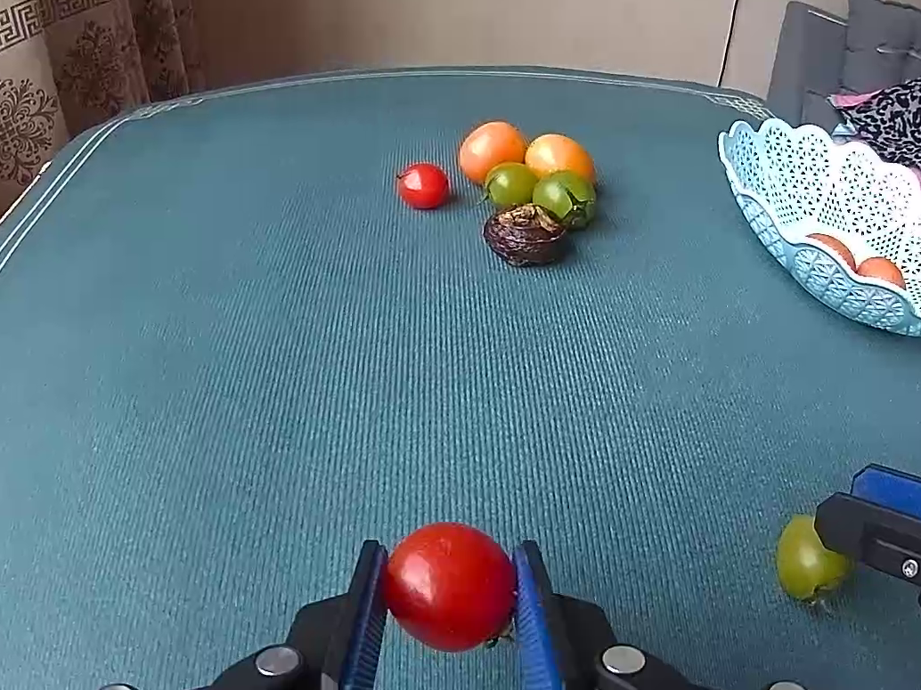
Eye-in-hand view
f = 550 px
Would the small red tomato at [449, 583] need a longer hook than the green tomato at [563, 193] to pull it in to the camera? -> no
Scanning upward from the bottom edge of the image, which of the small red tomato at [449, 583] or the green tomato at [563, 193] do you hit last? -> the green tomato
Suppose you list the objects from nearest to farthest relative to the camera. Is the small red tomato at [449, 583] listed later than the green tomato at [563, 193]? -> no
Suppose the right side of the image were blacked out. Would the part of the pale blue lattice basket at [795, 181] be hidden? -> yes
